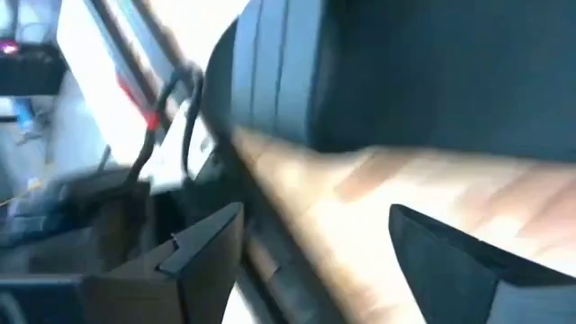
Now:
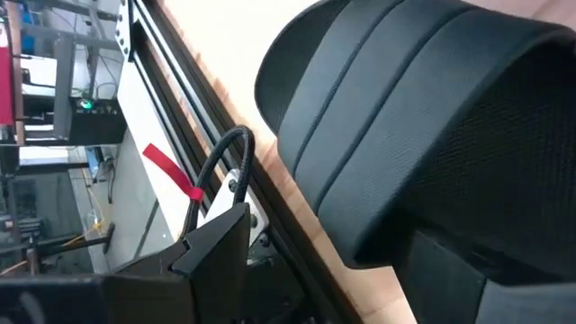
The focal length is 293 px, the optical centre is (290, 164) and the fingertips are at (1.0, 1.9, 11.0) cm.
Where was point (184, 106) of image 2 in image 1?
[134, 49]
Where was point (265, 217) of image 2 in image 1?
[215, 140]
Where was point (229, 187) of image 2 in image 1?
[183, 116]
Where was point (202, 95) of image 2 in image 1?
[153, 40]
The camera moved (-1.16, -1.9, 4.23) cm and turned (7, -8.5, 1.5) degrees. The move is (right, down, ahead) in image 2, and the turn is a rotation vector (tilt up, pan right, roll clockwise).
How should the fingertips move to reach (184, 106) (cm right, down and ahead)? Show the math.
Same point in image 1: (134, 49)
Lens distortion: small
With the camera's turn undone = (134, 49) rotated by (-7, 8.5, -1.5) degrees = (188, 98)
Disparity in y = 98 - 106 = -8 px, too small to triangulate
Estimated depth ≈ 28.7 cm
Right of the camera = (x - centre x) × depth / focal length = (184 - 290) × 28.7 / 293 = -10.4 cm
Down from the camera = (y - centre y) × depth / focal length = (106 - 164) × 28.7 / 293 = -5.7 cm
Offset = (right, down, depth) - fingertips = (-10.4, -5.7, 28.7) - (1.0, 1.9, 11.0) = (-11.4, -7.6, 17.7) cm
Is that point where the fingertips would close? no
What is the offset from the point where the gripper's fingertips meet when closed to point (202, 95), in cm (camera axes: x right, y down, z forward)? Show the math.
Same point in image 1: (153, 40)
Lens distortion: small
With the camera's turn undone = (153, 40) rotated by (-7, 8.5, -1.5) degrees = (205, 88)
Disparity in y = 88 - 95 = -7 px, too small to triangulate
Estimated depth ≈ 25.5 cm
Right of the camera = (x - centre x) × depth / focal length = (202 - 290) × 25.5 / 293 = -7.7 cm
Down from the camera = (y - centre y) × depth / focal length = (95 - 164) × 25.5 / 293 = -6.0 cm
Offset = (right, down, depth) - fingertips = (-7.7, -6.0, 25.5) - (1.0, 1.9, 11.0) = (-8.7, -7.9, 14.5) cm
Is that point where the fingertips would close? no
